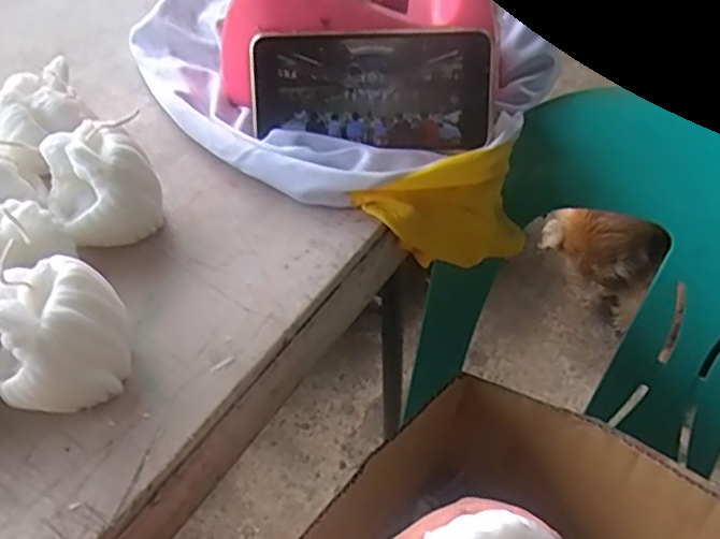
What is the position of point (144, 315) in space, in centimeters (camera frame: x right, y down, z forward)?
(-11.8, 2.5, 37.5)

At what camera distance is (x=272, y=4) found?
444 millimetres

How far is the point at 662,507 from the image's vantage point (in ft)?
1.336

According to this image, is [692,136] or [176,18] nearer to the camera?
[692,136]

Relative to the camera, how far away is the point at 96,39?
1.964ft

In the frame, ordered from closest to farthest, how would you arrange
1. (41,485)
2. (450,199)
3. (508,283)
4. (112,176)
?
(41,485)
(112,176)
(450,199)
(508,283)

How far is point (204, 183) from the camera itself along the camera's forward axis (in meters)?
0.450

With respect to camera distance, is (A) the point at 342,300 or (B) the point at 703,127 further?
(B) the point at 703,127

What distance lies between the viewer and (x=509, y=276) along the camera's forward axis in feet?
4.434

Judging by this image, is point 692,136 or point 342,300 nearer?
point 342,300

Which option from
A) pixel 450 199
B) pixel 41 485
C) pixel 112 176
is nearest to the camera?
pixel 41 485

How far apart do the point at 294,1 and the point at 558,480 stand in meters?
0.354

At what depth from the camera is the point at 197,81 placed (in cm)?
52.1

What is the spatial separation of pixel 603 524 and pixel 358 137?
0.298 meters

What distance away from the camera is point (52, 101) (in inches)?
16.84

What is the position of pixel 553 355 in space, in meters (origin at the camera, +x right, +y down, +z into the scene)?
(0.350, 0.156, 1.237)

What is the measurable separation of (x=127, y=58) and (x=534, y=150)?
1.125 ft

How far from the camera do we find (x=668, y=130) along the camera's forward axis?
470 mm

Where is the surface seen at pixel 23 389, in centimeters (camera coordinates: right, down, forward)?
(-14.9, 5.3, 30.4)

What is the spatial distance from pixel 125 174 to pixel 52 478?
16.2cm

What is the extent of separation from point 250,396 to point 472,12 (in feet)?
0.908

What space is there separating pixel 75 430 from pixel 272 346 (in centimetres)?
10.2

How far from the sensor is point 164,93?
507 mm
